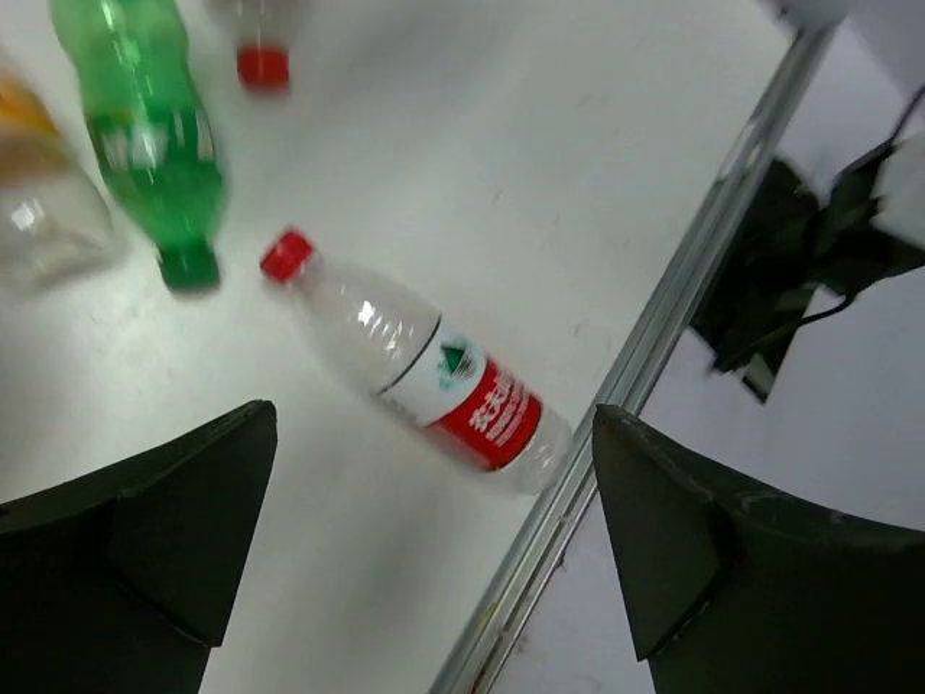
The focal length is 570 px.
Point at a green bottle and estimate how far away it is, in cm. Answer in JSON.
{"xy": [126, 46], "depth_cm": 27.9}
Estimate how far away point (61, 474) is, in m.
0.31
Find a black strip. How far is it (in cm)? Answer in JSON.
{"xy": [409, 367], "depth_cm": 32.8}
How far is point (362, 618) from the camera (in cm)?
37.0
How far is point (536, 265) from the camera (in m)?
0.43
